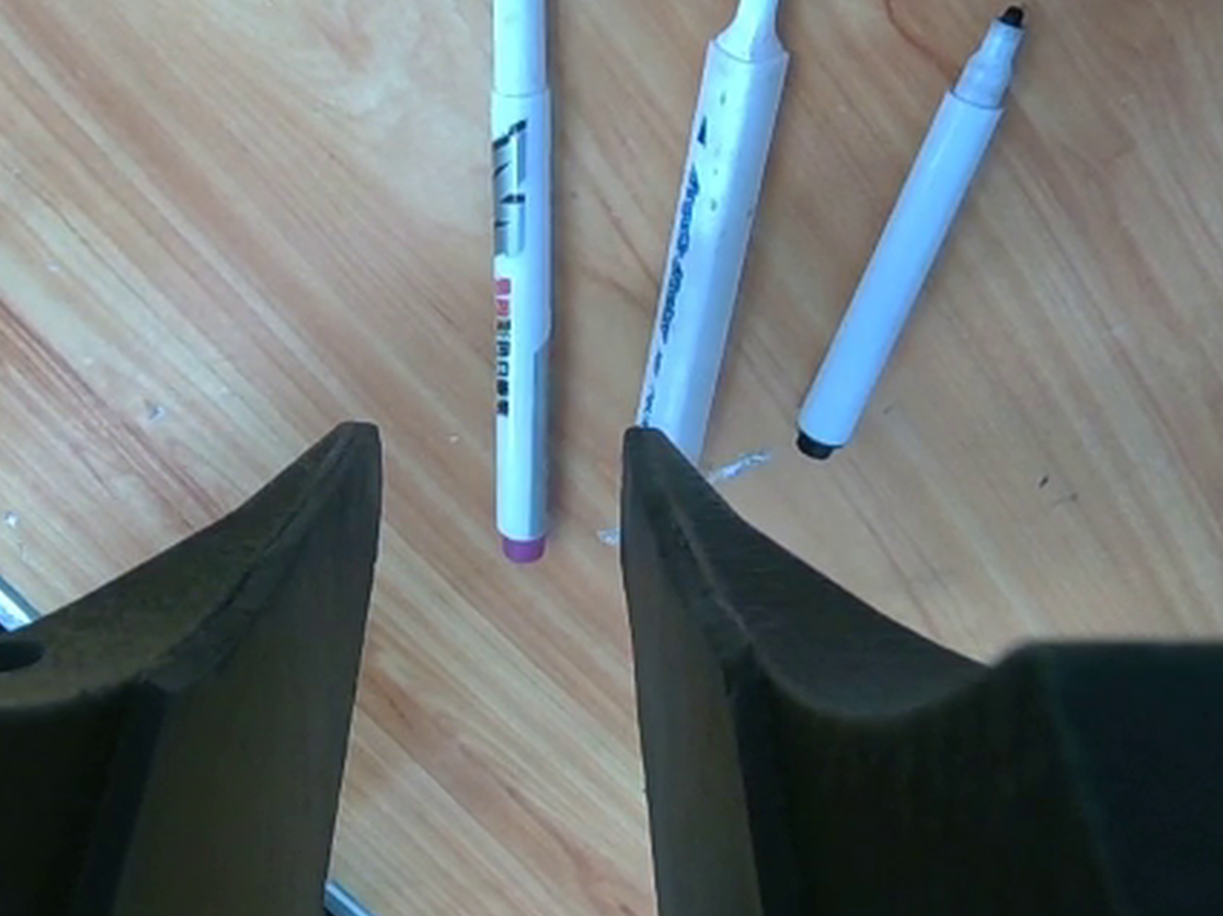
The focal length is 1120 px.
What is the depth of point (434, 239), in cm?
20.9
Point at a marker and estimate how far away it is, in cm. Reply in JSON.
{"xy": [966, 122], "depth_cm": 17.2}
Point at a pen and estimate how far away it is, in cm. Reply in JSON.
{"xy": [518, 1], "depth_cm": 17.7}
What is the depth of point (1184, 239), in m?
0.182
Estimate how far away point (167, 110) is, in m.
0.207
